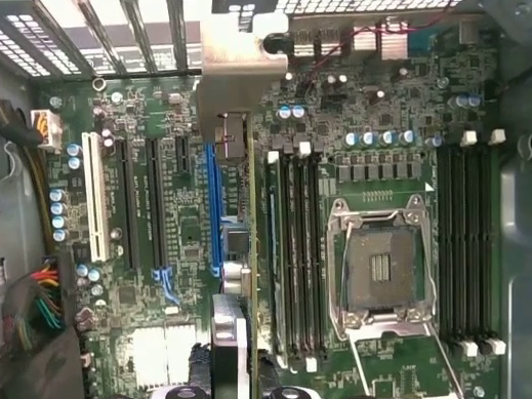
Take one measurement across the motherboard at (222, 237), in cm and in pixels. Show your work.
Real size ≈ 31.3 cm
Opposite edges: (57, 241), (496, 233)
Size in the image = √((496 − 57)² + (241 − 233)²) = 439 px
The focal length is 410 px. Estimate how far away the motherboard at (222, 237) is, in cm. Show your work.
Depth = focal length × real size ÷ size in the image = 410 × 31.3 ÷ 439 = 29.2 cm
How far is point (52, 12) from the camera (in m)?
0.183
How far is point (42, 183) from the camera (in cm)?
27.4
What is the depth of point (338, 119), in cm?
28.2
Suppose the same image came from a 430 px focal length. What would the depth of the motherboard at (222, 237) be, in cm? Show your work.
Depth = focal length × real size ÷ size in the image = 430 × 31.3 ÷ 439 = 30.7 cm
